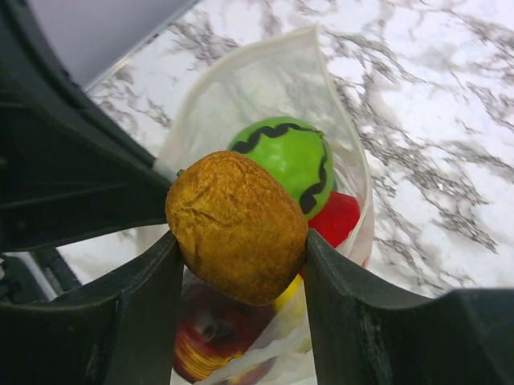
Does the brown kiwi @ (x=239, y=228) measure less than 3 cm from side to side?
no

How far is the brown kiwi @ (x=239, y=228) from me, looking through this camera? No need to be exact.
12 cm

